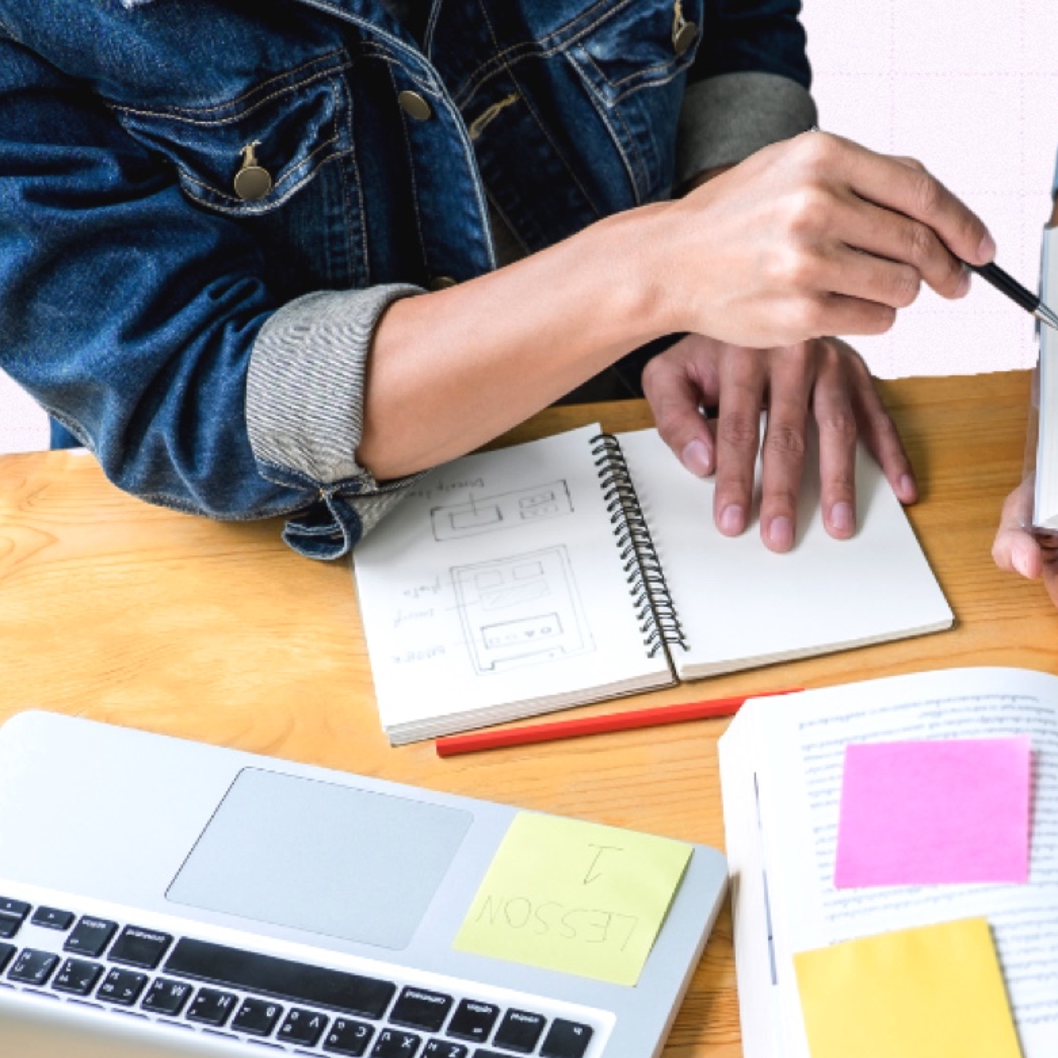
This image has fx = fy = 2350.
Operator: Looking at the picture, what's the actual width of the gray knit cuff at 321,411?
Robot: 0.051 meters
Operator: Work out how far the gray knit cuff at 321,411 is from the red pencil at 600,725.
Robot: 0.181 meters
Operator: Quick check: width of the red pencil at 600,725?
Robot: 0.007 meters
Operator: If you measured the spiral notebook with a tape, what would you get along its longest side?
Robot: 0.251 meters
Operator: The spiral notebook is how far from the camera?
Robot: 1.038 meters
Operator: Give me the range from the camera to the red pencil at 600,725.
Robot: 0.986 meters
